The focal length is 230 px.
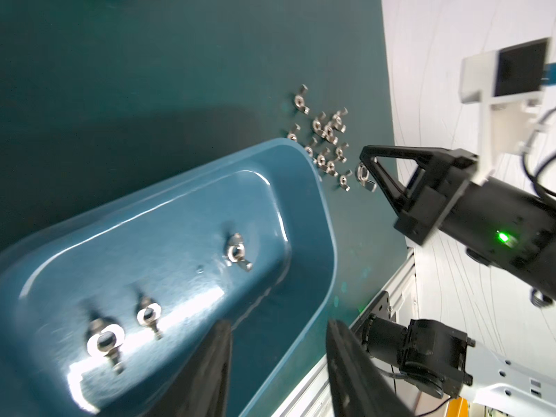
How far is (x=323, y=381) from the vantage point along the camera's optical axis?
1.124ft

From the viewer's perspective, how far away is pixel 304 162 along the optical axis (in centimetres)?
22.6

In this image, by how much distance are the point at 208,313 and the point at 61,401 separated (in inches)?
4.01

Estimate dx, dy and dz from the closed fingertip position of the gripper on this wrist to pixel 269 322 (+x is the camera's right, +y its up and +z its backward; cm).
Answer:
(-1.0, -5.8, -14.0)

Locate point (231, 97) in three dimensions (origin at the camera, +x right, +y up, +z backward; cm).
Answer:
(-4.8, 10.7, -23.8)

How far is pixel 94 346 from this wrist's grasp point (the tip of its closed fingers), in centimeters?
14.7

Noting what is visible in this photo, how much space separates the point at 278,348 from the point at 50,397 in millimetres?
154

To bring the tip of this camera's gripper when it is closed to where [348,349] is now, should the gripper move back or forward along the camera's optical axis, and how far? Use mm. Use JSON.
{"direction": "back", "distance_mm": 20}

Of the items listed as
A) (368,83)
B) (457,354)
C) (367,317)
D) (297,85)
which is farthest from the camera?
(368,83)

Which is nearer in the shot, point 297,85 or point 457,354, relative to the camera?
point 297,85

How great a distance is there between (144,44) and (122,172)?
9.7 centimetres

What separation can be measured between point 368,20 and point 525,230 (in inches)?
18.84

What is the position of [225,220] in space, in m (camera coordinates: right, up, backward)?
(-0.051, -0.011, -0.232)

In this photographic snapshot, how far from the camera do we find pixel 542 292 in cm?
16.7

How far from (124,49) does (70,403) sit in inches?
9.09

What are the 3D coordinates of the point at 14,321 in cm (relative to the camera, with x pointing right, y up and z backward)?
(-15.2, -6.1, -13.8)

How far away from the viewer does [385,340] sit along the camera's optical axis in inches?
15.57

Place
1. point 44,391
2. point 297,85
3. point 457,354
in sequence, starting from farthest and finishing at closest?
point 457,354
point 297,85
point 44,391

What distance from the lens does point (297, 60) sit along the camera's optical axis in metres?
0.310

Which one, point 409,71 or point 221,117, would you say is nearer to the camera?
point 221,117

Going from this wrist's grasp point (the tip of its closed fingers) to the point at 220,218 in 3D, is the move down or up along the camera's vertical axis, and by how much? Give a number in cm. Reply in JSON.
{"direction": "up", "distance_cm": 4.0}

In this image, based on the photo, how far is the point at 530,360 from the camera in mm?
522

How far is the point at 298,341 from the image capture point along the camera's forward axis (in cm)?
21.5

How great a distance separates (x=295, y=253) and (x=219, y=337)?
0.207 meters

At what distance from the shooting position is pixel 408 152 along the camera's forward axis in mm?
223

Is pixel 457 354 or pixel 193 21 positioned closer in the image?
pixel 193 21

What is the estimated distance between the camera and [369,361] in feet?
0.237
